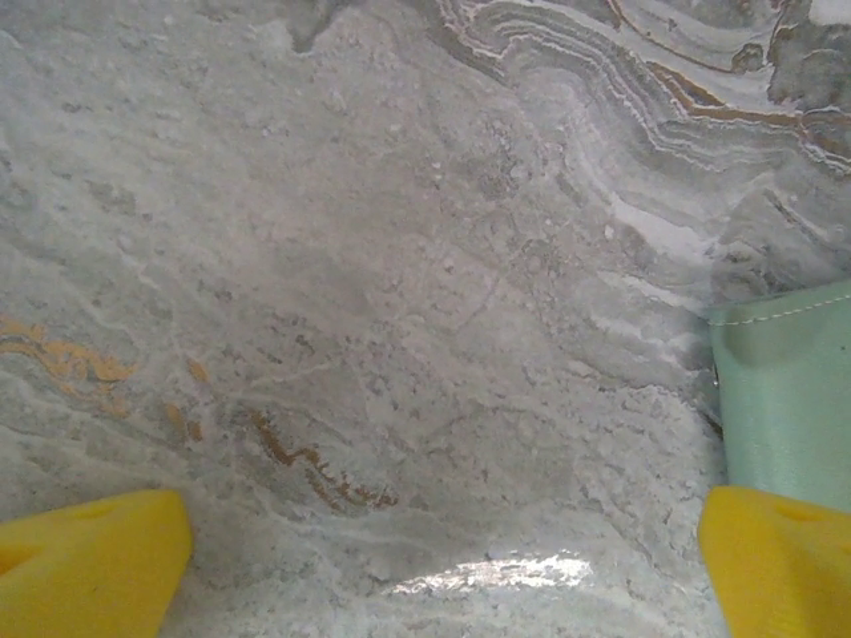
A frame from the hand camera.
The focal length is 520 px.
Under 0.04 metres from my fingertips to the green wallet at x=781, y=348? No.
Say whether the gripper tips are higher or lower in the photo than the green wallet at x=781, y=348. Lower.
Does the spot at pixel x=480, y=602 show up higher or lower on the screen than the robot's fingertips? Lower.
